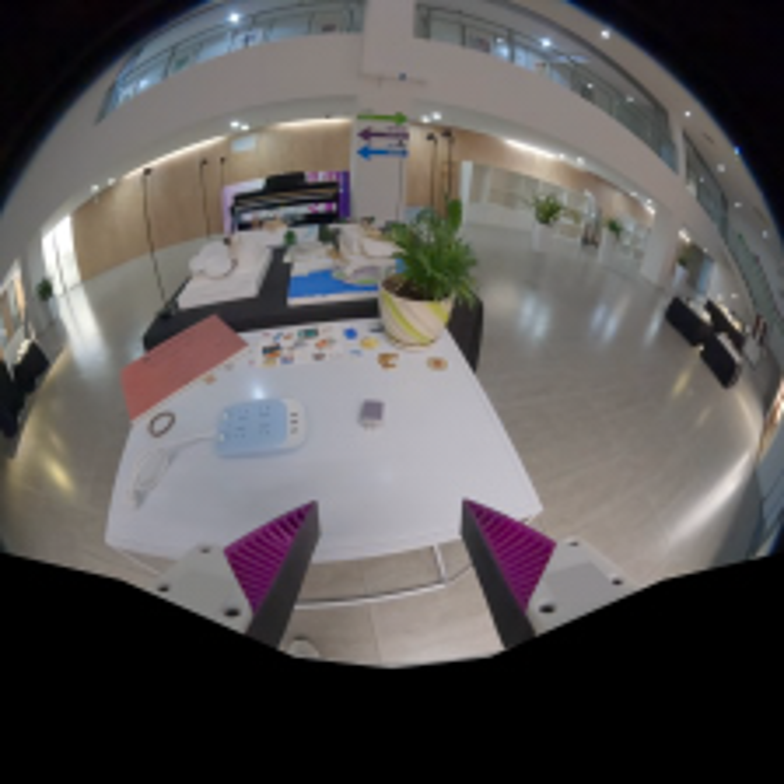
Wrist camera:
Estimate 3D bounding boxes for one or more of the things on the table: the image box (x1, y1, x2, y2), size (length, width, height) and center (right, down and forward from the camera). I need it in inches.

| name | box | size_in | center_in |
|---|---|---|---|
| light blue power strip | [217, 399, 304, 458] | [6.3, 4.5, 1.3] | [-9.5, 2.7, 20.6] |

